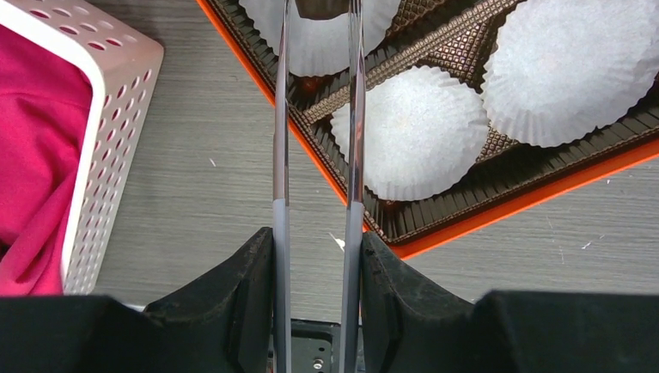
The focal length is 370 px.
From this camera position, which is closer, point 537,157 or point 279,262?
point 279,262

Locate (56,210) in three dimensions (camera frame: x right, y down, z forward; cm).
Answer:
(-16.6, 1.5, 22.0)

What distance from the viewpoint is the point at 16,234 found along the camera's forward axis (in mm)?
225

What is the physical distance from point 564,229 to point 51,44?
33.9 cm

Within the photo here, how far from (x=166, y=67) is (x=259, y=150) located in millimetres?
83

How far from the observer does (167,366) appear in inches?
1.96

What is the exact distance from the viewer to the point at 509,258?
0.303 m

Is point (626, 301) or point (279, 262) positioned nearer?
point (626, 301)

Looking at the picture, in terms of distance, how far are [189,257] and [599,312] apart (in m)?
0.341

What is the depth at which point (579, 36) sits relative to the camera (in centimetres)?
21.0

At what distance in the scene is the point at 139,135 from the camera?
10.80 inches

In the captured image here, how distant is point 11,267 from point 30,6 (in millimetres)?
150

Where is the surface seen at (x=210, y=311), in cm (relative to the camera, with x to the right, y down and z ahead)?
(-2.2, 2.3, 6.7)

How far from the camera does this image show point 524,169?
0.227 m

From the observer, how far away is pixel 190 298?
0.078 meters

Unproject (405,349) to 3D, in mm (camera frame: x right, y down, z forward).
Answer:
(13, 28, 64)

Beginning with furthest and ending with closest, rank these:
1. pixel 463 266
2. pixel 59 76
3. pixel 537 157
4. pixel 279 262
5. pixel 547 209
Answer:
pixel 463 266 → pixel 547 209 → pixel 537 157 → pixel 59 76 → pixel 279 262

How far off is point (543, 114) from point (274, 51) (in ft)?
0.539

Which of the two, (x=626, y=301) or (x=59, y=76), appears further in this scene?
(x=59, y=76)

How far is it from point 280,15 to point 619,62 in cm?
19.2

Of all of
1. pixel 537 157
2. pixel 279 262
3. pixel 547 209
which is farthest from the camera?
pixel 547 209

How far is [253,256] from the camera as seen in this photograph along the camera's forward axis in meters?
0.109

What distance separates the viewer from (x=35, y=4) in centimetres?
18.6
